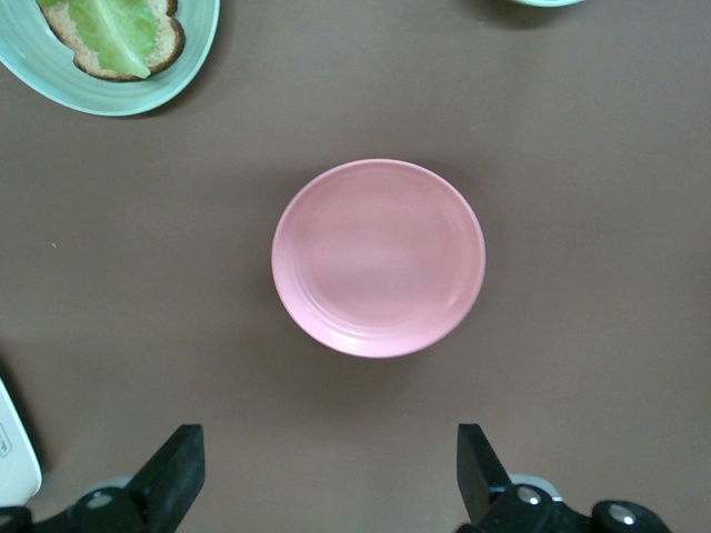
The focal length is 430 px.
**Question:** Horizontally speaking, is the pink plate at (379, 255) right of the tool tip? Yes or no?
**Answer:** yes

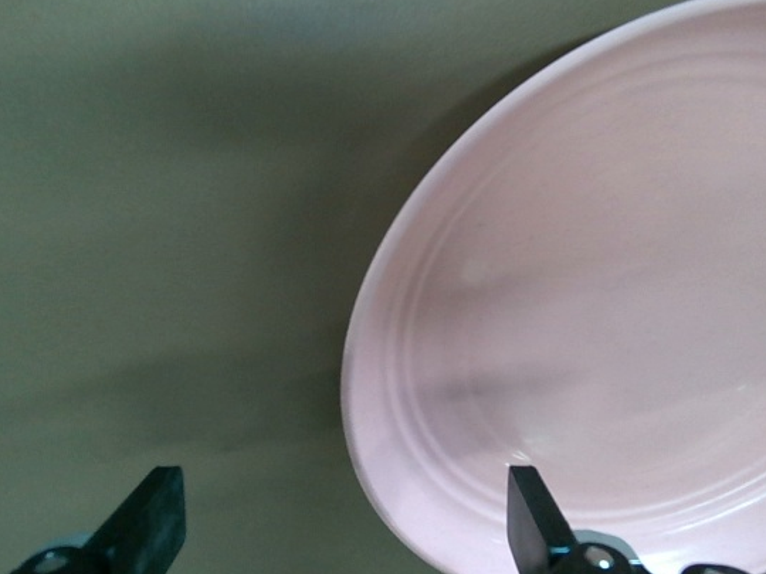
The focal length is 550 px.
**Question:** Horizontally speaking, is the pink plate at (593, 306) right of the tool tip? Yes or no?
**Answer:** yes

